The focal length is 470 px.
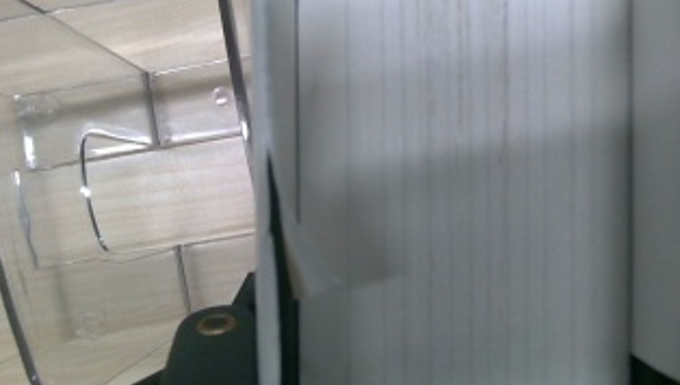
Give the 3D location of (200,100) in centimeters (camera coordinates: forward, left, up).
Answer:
(26.9, 7.7, 5.1)

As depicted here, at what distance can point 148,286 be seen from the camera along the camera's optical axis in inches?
10.68

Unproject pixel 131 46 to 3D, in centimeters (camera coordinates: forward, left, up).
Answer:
(27.1, 11.5, 8.1)

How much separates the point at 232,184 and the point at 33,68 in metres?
0.13

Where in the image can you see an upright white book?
(471,215)

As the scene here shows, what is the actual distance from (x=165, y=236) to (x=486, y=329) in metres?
0.24

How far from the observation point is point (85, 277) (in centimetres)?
27.3

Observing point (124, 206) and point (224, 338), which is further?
point (124, 206)

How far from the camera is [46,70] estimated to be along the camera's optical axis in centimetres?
27.4

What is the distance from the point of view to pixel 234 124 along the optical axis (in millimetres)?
268

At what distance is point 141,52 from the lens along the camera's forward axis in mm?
270

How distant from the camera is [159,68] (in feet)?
0.89

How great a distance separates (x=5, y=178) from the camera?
27.5cm

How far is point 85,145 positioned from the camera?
27.3 cm

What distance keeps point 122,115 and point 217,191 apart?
68mm

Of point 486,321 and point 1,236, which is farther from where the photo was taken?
point 1,236
